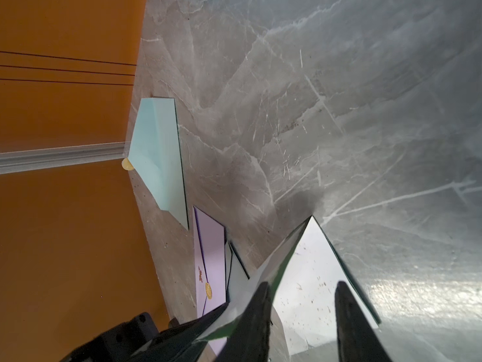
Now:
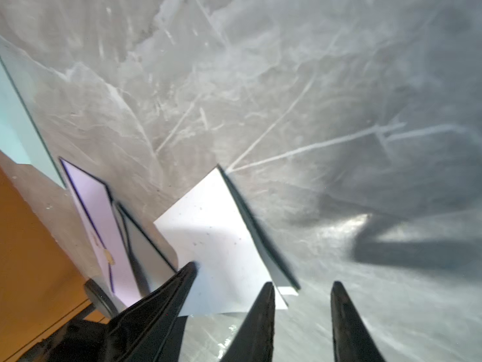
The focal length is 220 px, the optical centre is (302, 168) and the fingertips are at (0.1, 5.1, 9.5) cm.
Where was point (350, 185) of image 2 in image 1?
[435, 226]
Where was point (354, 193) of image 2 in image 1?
[439, 233]
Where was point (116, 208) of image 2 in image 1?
[228, 247]
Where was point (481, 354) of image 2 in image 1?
out of view
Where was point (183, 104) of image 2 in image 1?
[305, 168]
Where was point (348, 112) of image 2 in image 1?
[430, 173]
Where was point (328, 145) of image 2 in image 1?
[416, 196]
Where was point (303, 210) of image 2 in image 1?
[394, 248]
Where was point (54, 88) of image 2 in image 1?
[210, 158]
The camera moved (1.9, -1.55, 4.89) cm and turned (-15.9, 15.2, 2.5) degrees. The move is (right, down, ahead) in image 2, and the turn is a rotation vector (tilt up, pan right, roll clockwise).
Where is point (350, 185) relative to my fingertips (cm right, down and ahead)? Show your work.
Match in image 1: (435, 226)
Lens distortion: small, but non-square pixels can throw off triangulation
Estimated depth ≈ 9.0 cm
Right of the camera = (x - centre x) × depth / focal length = (350 - 302) × 9.0 / 220 = 2.0 cm
Down from the camera = (y - centre y) × depth / focal length = (185 - 168) × 9.0 / 220 = 0.7 cm
Offset = (right, down, depth) - fingertips = (2.0, 0.7, 9.0) - (0.1, 5.1, 9.5) = (1.9, -4.4, -0.5) cm
Would closing now pinch that exact spot? no
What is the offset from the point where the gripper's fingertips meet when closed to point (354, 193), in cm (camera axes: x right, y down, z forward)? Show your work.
Match in image 1: (439, 233)
Lens distortion: small, but non-square pixels can throw off triangulation
Estimated depth ≈ 9.0 cm
Right of the camera = (x - centre x) × depth / focal length = (354 - 302) × 9.0 / 220 = 2.1 cm
Down from the camera = (y - centre y) × depth / focal length = (193 - 168) × 9.0 / 220 = 1.0 cm
Offset = (right, down, depth) - fingertips = (2.1, 1.0, 9.0) - (0.1, 5.1, 9.5) = (2.0, -4.1, -0.5) cm
Would closing now pinch that exact spot? no
